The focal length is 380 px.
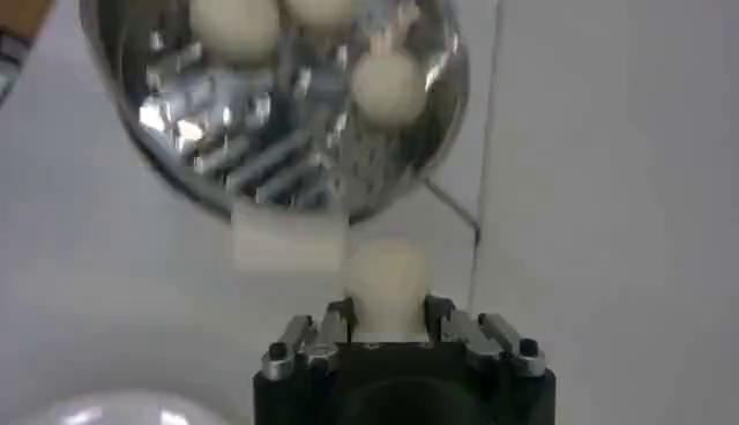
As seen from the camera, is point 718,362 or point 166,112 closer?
point 166,112

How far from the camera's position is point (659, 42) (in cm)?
82.2

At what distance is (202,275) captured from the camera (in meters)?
0.426

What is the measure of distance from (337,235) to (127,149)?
306 mm

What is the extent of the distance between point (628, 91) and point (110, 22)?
863 millimetres

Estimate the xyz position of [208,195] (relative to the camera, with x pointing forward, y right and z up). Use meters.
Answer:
(0.283, -0.124, 0.017)

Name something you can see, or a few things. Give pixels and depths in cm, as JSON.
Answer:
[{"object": "steamer", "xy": [173, 111], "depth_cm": 31.0}]

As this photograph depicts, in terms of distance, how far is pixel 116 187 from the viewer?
41.6 cm

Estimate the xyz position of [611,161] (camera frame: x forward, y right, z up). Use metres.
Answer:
(0.690, 0.442, 0.105)

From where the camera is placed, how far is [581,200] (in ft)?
2.110

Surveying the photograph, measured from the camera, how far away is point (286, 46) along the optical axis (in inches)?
14.19

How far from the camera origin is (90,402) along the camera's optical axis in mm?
353

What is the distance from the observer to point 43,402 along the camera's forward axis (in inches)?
13.94

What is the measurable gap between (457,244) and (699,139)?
0.655 meters

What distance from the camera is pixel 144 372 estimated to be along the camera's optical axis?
0.386m

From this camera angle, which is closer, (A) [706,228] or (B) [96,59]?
(B) [96,59]

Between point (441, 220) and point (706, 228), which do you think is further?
point (706, 228)

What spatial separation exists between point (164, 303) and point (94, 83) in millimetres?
268
